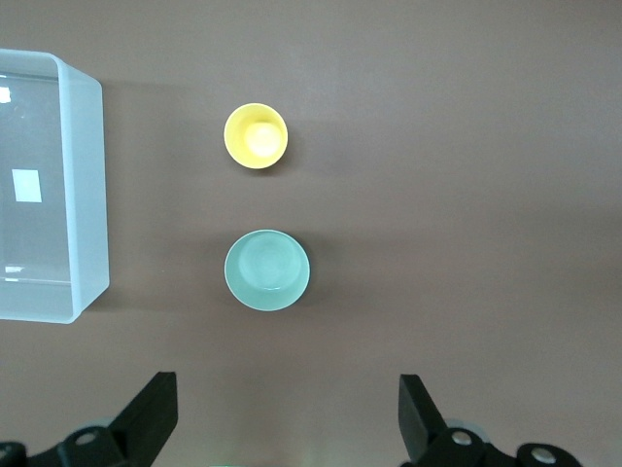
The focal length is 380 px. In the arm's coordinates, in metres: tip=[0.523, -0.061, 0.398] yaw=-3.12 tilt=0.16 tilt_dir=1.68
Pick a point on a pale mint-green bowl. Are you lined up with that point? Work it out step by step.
Pale mint-green bowl: pixel (266, 263)
Going straight down, the gripper lands at: (302, 211)
Gap right in the image ≈ -0.057 m
Gap up in the image ≈ -0.078 m
Image right, in the arm's axes = (cos(yaw), sin(yaw)) = (cos(-3.12), sin(-3.12)) = (-1.000, -0.022)
Image up, in the arm's axes = (-sin(yaw), cos(yaw)) = (0.022, -1.000)
Move = gap right × image right + gap up × image up = -0.057 × (-1.000, -0.022) + (-0.078) × (0.022, -1.000) = (0.055, 0.079) m
Goal = tip + move = (0.523, -0.061) + (0.055, 0.079) = (0.578, 0.018) m
Distance to move = √(0.055² + 0.079²) = 0.096 m
Lined up (within 0.02 m)? 0.096 ≥ 0.02, so no
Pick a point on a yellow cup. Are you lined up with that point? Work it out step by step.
Yellow cup: pixel (256, 130)
Going straight down, the gripper lands at: (302, 211)
Gap right in the image ≈ -0.062 m
Gap up in the image ≈ 0.117 m
Image right, in the arm's axes = (cos(yaw), sin(yaw)) = (cos(-3.12), sin(-3.12)) = (-1.000, -0.022)
Image up, in the arm's axes = (-sin(yaw), cos(yaw)) = (0.022, -1.000)
Move = gap right × image right + gap up × image up = -0.062 × (-1.000, -0.022) + 0.117 × (0.022, -1.000) = (0.065, -0.116) m
Goal = tip + move = (0.523, -0.061) + (0.065, -0.116) = (0.588, -0.177) m
Distance to move = √(0.065² + (-0.116)²) = 0.133 m
Lined up (within 0.02 m)? 0.133 ≥ 0.02, so no
